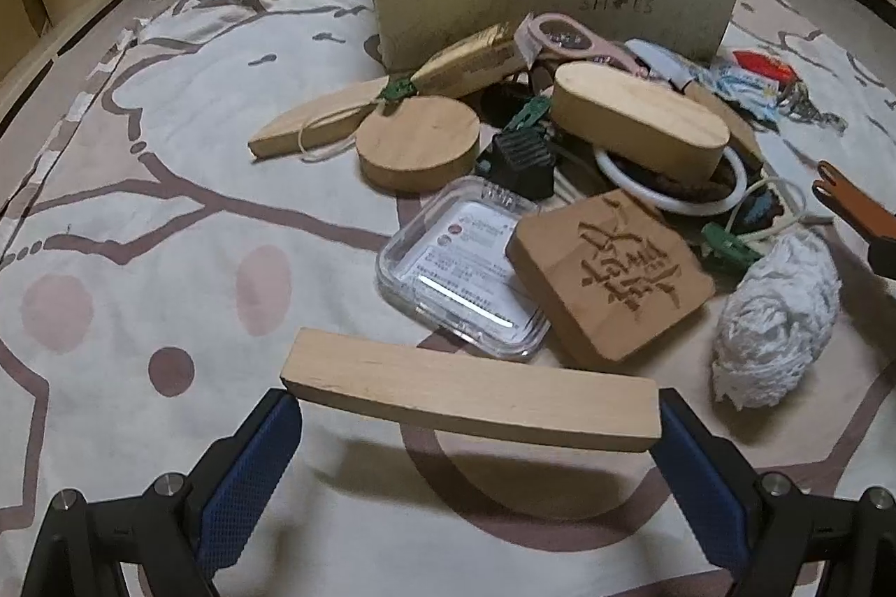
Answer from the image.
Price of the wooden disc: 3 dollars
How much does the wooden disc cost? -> The wooden disc costs 3 dollars.
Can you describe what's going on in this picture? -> A gripper with blue-padded jaws is holding a pale piece of wood above a cloth printed with cartoon-like shapes. Behind it is a cluttered pile of wooden pieces, a clear plastic case, a white bundle and other odds and ends.
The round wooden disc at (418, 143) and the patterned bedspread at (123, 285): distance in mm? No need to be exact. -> 172 mm.
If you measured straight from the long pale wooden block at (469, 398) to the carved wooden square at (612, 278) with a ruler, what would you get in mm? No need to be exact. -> 80 mm.
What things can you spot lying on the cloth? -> There are several wooden pieces, a clear plastic case, a brown square block, a white crumpled bundle, a white ring, something with a pink handle and some cords.
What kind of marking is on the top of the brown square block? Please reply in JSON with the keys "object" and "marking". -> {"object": "brown square block", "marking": "dark carved character-like strokes"}
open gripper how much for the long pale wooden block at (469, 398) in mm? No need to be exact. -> 19 mm.
